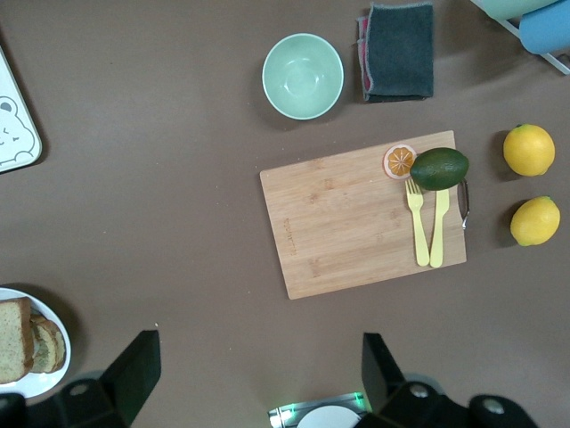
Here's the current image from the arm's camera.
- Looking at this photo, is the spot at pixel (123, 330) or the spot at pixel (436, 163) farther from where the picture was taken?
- the spot at pixel (123, 330)
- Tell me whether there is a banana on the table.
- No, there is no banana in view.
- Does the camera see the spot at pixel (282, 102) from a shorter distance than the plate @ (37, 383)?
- yes
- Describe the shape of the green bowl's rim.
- The rim of the green bowl is round.
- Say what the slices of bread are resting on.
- The slices of bread are on a white plate.
